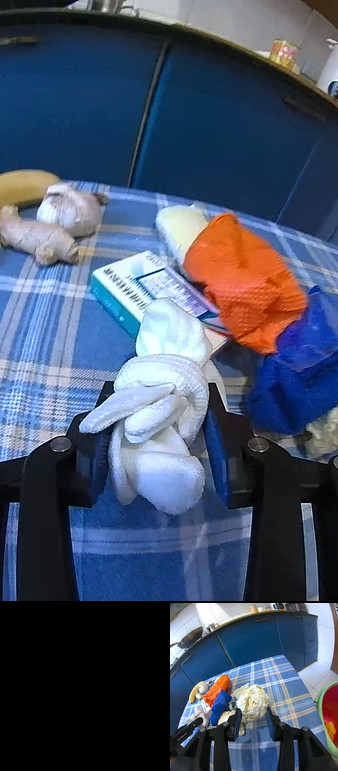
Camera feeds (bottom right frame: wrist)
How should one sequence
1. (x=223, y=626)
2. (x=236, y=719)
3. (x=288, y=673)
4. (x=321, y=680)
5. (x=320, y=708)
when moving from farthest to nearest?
(x=321, y=680) → (x=223, y=626) → (x=288, y=673) → (x=320, y=708) → (x=236, y=719)

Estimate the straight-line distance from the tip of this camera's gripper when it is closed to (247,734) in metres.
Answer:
0.07

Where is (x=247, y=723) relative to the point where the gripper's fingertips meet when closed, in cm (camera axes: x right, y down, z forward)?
(-1.6, 4.3, 3.7)

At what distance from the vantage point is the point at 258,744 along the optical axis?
0.13 m

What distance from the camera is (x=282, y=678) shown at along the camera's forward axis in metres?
0.22

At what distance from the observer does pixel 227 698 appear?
179 millimetres

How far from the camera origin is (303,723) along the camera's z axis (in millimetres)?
123

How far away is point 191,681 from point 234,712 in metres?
0.62

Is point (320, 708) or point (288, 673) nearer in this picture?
point (320, 708)

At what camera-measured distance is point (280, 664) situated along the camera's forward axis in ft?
0.91

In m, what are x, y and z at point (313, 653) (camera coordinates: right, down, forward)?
(0.888, -0.506, 0.854)

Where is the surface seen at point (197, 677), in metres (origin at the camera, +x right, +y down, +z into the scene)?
(-0.462, -0.082, 0.532)

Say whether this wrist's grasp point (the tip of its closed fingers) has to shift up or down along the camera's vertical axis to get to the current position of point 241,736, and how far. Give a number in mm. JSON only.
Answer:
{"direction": "down", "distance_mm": 69}

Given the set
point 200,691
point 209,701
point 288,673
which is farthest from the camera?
point 200,691

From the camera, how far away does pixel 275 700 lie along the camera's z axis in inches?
7.24

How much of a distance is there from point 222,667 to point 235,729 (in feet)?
1.95

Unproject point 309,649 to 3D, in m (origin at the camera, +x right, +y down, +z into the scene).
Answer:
(0.747, -0.504, 0.789)

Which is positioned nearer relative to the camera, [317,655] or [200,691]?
[200,691]

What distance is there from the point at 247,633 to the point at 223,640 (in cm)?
17.8

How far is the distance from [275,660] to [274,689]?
0.537 feet

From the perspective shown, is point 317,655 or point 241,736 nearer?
point 241,736

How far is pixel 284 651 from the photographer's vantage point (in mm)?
686

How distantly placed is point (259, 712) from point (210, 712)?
18.7 cm

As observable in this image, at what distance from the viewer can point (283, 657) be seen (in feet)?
1.03

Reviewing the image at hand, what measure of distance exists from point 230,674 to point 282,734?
0.33 meters

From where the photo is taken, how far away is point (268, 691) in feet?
0.68

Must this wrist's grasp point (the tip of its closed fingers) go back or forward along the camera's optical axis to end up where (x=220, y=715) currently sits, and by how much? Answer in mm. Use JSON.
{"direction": "forward", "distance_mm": 27}
